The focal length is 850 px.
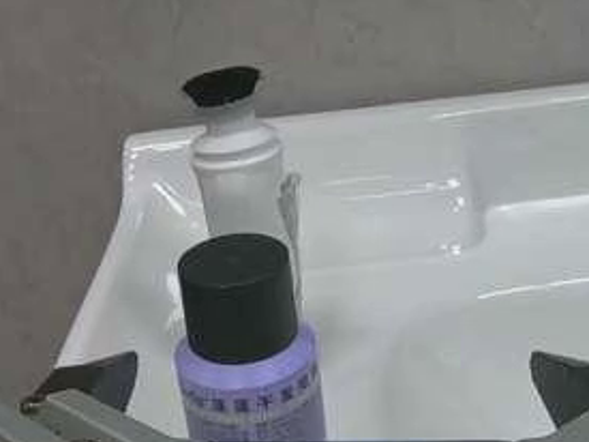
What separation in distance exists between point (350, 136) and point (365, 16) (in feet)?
0.25

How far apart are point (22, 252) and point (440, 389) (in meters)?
0.32

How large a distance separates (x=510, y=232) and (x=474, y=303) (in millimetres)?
77

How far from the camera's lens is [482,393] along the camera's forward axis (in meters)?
0.45

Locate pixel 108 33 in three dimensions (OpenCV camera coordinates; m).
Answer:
(-0.119, -0.121, 0.533)

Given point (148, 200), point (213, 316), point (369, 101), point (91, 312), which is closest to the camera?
point (213, 316)

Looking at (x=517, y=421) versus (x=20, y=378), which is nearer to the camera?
(x=517, y=421)

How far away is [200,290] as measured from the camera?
0.792ft

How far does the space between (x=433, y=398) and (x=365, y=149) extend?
0.558 ft

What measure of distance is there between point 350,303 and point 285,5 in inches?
7.68

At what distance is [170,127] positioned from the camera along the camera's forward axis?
560 mm

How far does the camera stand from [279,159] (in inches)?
13.96

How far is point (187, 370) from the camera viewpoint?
0.825ft

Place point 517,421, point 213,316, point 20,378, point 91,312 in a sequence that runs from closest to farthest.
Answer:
point 213,316, point 91,312, point 517,421, point 20,378

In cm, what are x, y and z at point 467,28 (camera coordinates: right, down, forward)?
(11.1, -12.3, 53.1)

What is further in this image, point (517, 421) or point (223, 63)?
point (223, 63)

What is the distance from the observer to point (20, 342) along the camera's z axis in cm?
63.3

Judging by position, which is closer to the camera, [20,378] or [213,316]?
[213,316]

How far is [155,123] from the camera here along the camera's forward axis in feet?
1.83

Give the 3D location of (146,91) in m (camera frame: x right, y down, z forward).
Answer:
(-0.097, -0.086, 0.549)

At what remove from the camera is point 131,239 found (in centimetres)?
46.4

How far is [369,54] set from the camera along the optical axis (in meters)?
0.54

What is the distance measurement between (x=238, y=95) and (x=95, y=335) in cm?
12.6
